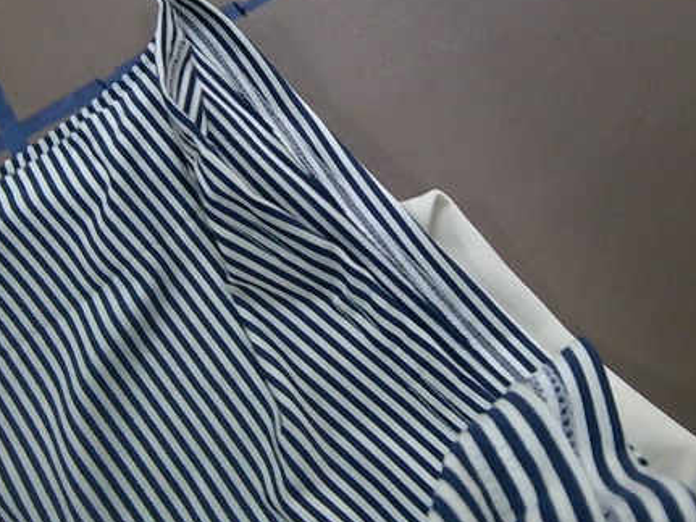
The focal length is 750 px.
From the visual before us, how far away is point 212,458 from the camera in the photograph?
313mm

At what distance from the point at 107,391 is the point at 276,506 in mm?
86

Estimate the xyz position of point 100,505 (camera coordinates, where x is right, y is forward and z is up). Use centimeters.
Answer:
(-10.0, 31.0, -9.8)

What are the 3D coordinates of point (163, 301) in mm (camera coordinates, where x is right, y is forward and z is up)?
(-80, 330, -17)

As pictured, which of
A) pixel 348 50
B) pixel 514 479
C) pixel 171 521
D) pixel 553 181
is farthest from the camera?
pixel 348 50

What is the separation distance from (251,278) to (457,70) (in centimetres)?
13.8

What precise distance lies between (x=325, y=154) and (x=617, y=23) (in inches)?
6.06

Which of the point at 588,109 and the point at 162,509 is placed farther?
the point at 588,109

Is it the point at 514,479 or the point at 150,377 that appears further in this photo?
the point at 150,377

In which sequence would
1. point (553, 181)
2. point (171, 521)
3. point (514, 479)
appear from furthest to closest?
point (553, 181)
point (171, 521)
point (514, 479)

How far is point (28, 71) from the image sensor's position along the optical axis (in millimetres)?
370

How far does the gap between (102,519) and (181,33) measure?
0.217m

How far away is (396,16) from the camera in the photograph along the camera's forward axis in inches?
14.10

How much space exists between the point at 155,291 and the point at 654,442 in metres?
0.216

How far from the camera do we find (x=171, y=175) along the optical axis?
0.341 m

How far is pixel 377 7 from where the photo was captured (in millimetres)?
361

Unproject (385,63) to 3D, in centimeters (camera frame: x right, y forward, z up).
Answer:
(1.8, 35.2, 9.4)

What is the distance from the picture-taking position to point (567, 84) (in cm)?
34.2

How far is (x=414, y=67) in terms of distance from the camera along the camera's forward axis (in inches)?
13.81

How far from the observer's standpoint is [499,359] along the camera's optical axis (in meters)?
0.308

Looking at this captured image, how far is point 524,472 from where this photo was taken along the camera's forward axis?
8.76 inches

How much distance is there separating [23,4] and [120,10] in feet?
0.170

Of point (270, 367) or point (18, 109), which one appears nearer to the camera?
point (270, 367)
